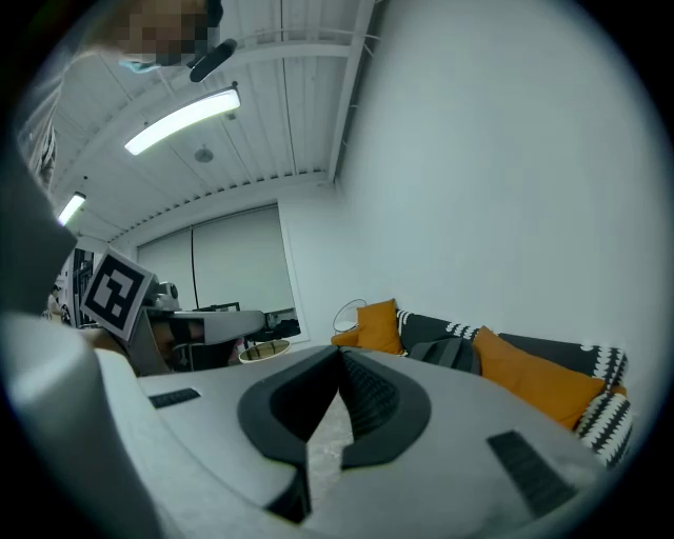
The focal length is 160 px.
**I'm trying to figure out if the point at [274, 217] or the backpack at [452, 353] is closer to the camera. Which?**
That would be the backpack at [452, 353].

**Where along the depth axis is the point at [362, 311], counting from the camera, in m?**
About 1.504 meters from the camera.

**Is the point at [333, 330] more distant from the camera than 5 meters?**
Nope.

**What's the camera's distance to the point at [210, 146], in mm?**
Its depth is about 1360 millimeters.

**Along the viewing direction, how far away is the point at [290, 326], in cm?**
It's roughly 237.4 centimeters from the lens.

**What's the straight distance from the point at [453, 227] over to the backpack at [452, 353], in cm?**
I'd say 59.8 centimeters.

